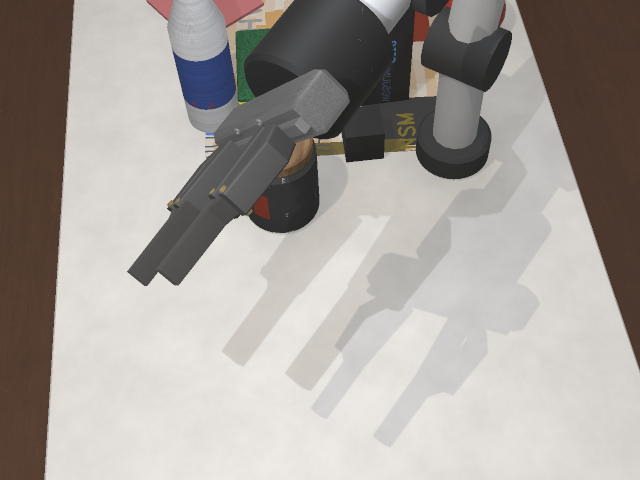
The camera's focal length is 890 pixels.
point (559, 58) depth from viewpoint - 219.4cm
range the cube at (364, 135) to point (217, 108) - 16.8cm
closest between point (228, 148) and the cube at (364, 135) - point (228, 148)
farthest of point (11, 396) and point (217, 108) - point (11, 396)
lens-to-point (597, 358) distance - 84.8cm
